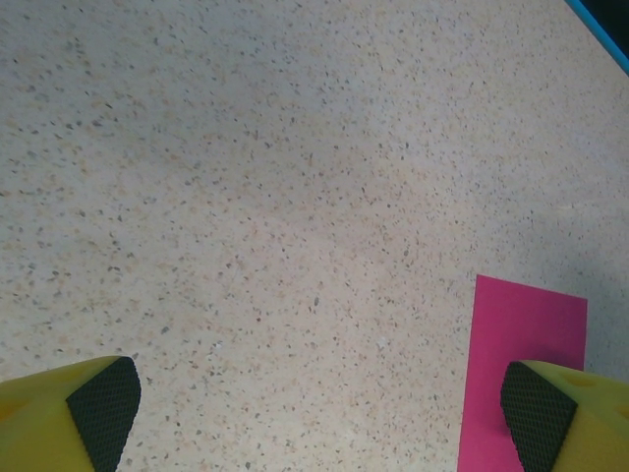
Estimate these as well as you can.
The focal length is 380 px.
> The paper at pixel <520, 333> and pixel <143, 149>: distance?
A. 1.6 inches
B. 14.0 inches
C. 3.3 inches
D. 6.8 inches
B
> Which is further into the scene, the paper at pixel <520, 333> or pixel <135, 335>?
A. pixel <135, 335>
B. the paper at pixel <520, 333>
B
> Camera distance of pixel <416, 122>?
A. 12.0 inches
B. 25.3 inches
A
> How far is pixel <103, 42> away from pixel <135, 335>?
A. 6.1 inches
B. 2.2 inches
C. 1.3 inches
D. 3.6 inches
A
> I'd like the distance from the camera to pixel <100, 245>.
A. 7.6 inches
B. 3.8 inches
A
> closer one? pixel <262, 113> / pixel <143, 149>
A. pixel <262, 113>
B. pixel <143, 149>
B
> What's the z-distance of pixel <9, 174> from the camera?
A. 12.4 inches
B. 3.9 inches
C. 7.0 inches
D. 2.2 inches
C
> How far from the camera would you say pixel <103, 42> is?
A. 14.9 inches
B. 28.6 inches
C. 7.8 inches
D. 4.1 inches
C
